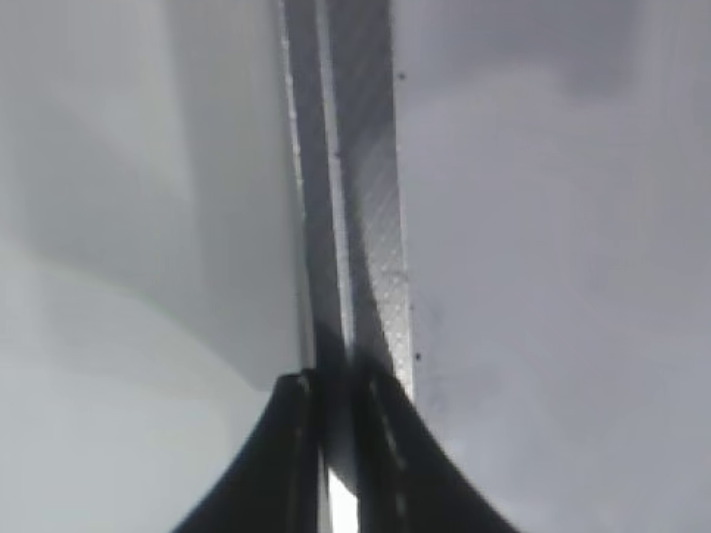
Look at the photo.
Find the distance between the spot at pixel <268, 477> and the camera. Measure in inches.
3.4
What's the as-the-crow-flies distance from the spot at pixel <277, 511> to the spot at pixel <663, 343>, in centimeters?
8.6
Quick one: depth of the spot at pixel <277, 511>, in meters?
0.080
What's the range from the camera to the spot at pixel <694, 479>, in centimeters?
14.5
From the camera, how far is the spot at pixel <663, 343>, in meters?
0.135
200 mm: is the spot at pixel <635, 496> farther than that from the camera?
No
